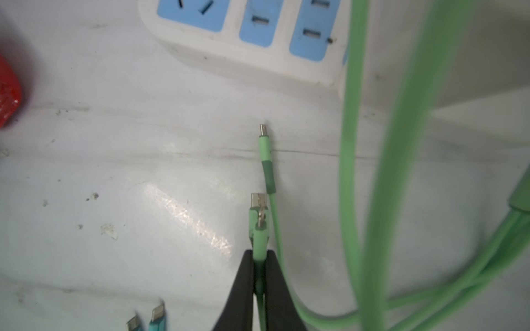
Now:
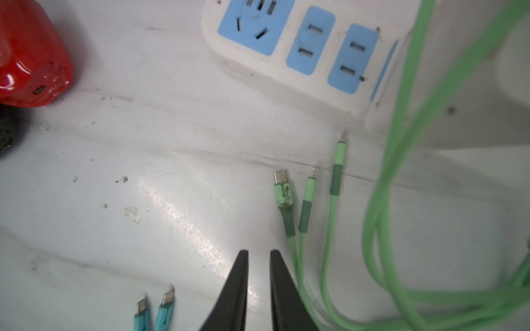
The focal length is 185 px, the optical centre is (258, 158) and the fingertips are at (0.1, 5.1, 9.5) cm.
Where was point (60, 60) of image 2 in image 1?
[3, 78]
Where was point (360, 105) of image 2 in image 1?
[330, 72]
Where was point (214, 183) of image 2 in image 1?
[188, 185]
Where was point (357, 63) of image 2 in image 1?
[322, 23]
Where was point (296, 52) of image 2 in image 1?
[249, 22]
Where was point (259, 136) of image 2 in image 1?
[230, 127]
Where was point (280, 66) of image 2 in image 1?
[233, 42]
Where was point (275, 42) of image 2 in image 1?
[223, 14]
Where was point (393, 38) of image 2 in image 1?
out of view
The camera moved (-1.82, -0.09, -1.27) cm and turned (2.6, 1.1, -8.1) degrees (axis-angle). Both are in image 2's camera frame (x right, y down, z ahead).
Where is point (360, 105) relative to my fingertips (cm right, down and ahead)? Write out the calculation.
Same point in image 1: (330, 72)
Lens distortion: small
Without the rotation = (330, 72) rotated by (-2.6, -1.1, 8.1) degrees = (335, 93)
Shift in x = 335 - 360 = -25 px
Pixels from centre = 335 - 258 = 77 px
Depth = (focal length * move right - pixels from centre * move ahead) / shift = (185 * (-1.82) - 77 * (-1.27)) / (-25) = (-336.7 - (-97.79)) / (-25) = -238.91 / (-25) = 9.6 cm
Right of the camera ≈ 5.2 cm
Down from the camera ≈ -2.6 cm
Offset = (right, down, depth) - fingertips = (5.2, -2.6, 9.6) - (0.1, 5.1, 9.5) = (5.1, -7.7, 0.1) cm
If I closed now, would that point be between the fingertips? no
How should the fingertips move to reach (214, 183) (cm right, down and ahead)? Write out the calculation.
Same point in image 1: (188, 185)
Lens distortion: small
Without the rotation = (188, 185) rotated by (-2.6, -1.1, 8.1) degrees = (180, 183)
Shift in x = 180 - 214 = -34 px
Pixels from centre = 180 - 258 = -78 px
Depth = (focal length * move right - pixels from centre * move ahead) / shift = (185 * (-1.82) - (-78) * (-1.27)) / (-34) = (-336.7 - 99.06) / (-34) = -435.76 / (-34) = 12.8 cm
Right of the camera = (x - centre x) * depth / focal length = (214 - 258) * 12.8 / 185 = -3.0 cm
Down from the camera = (y - centre y) * depth / focal length = (183 - 158) * 12.8 / 185 = 1.7 cm
Offset = (right, down, depth) - fingertips = (-3.0, 1.7, 12.8) - (0.1, 5.1, 9.5) = (-3.1, -3.4, 3.3) cm
If I closed now, would that point be between the fingertips? no
